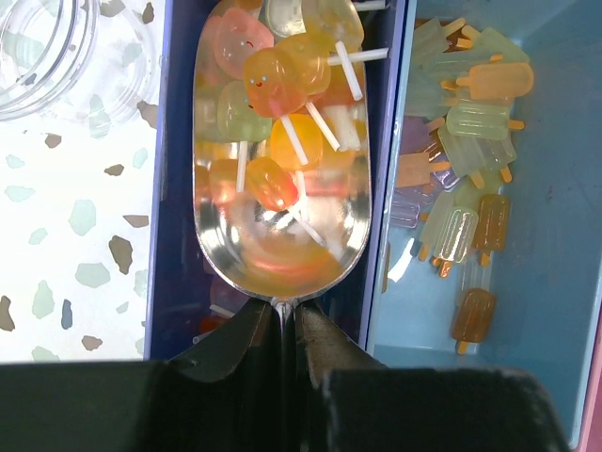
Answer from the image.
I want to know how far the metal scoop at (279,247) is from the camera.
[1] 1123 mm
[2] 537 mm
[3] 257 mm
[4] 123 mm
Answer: 4
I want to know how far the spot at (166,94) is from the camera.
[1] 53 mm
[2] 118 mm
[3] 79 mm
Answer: 2
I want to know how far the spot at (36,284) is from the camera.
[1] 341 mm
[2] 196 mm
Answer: 2
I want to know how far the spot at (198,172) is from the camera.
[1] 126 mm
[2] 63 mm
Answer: 1
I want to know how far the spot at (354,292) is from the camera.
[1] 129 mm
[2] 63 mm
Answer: 1
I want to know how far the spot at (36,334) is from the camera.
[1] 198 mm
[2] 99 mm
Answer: 1
